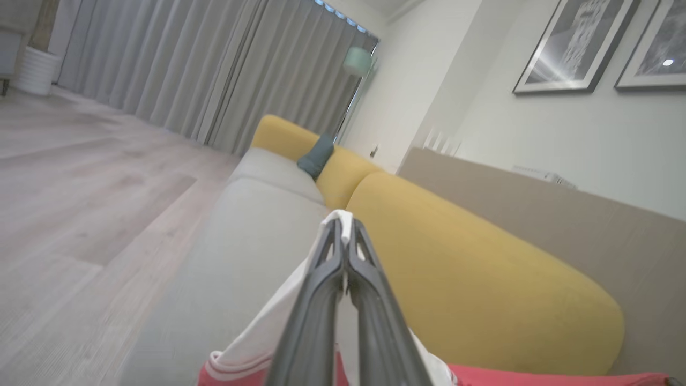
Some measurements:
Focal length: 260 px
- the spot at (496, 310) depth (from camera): 53.8 cm
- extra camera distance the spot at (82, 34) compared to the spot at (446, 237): 178.2 cm
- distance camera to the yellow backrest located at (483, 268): 61.2 cm
